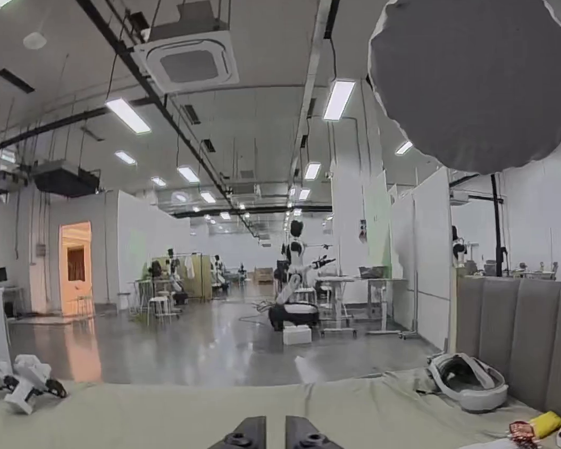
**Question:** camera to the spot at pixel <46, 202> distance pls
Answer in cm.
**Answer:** 637.0 cm.

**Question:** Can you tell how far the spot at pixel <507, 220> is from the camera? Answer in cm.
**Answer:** 729.3 cm.

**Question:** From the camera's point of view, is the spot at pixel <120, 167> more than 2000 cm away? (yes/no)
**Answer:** No.

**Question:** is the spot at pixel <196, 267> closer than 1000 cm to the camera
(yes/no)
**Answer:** Yes.

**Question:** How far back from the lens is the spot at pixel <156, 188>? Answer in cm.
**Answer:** 775.5 cm.

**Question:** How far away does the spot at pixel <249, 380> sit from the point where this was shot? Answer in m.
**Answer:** 2.213 m.

